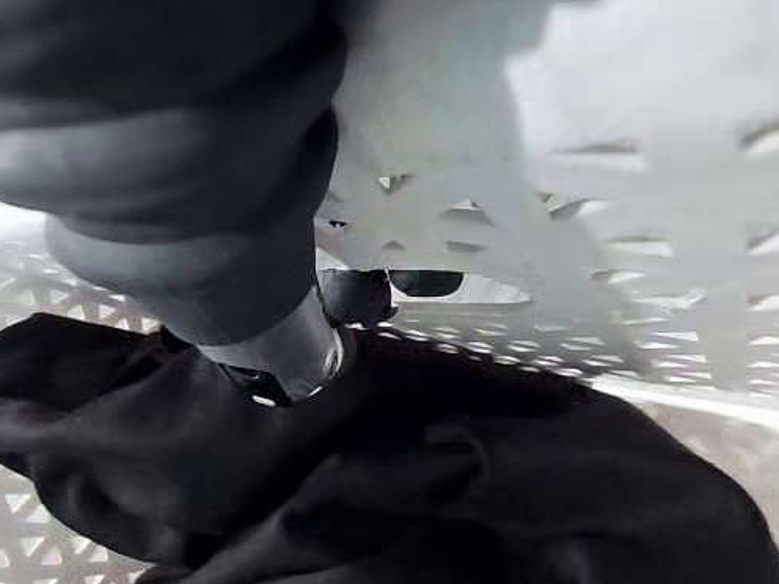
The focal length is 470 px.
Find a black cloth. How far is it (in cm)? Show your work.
Position in the image: (451, 504)
Edge pixels: (34, 480), (763, 519)
Span in pixels = sqrt((763 - 34)**2 + (519 - 480)**2) = 730 px
Actual span ~ 18.1 cm
Depth = focal length * actual span / span in pixels = 470 * 18.1 / 730 = 11.7 cm
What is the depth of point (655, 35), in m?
0.044
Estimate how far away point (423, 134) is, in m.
0.064
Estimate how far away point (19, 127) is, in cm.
5.1
